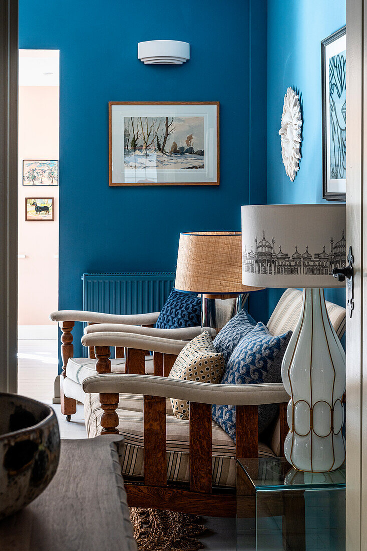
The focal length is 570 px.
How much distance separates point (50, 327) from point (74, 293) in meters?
2.55

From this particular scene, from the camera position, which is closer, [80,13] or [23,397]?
[23,397]

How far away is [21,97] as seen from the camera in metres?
6.05

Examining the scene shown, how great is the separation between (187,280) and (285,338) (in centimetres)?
90

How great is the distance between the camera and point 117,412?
2176 millimetres

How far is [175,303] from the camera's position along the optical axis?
3164 millimetres

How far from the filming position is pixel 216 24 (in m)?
3.68

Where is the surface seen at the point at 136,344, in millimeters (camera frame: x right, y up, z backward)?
(-205, -303, -2514)

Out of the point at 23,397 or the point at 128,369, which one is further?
the point at 128,369

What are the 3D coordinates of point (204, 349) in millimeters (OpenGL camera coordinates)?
(80, -283, -2188)

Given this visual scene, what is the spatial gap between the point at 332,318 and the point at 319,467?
0.54m

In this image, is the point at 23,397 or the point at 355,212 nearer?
the point at 23,397

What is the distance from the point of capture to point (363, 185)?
134 centimetres

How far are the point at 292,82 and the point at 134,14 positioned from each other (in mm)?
1241

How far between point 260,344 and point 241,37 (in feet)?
8.26

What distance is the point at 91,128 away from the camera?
3699mm

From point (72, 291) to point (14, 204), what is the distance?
289cm

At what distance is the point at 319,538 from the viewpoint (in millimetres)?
1634

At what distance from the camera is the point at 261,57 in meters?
3.71

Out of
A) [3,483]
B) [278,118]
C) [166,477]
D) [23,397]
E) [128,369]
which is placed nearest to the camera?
[3,483]

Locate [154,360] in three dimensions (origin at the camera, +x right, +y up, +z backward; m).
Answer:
(-0.13, -0.40, -2.65)

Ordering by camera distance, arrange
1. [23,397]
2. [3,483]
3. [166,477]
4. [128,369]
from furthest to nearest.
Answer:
[128,369] > [166,477] > [23,397] > [3,483]

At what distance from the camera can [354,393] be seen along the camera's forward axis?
4.67ft
